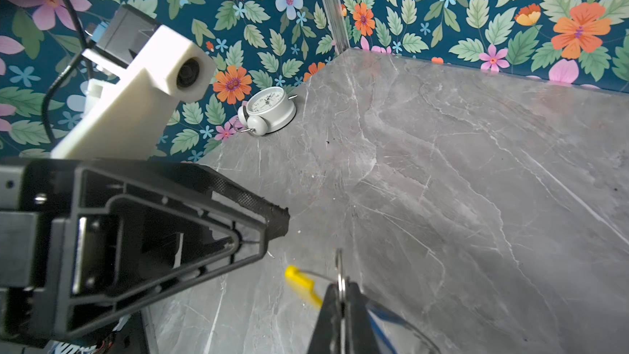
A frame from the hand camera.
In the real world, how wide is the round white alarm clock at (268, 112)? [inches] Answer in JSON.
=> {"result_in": 5.4}
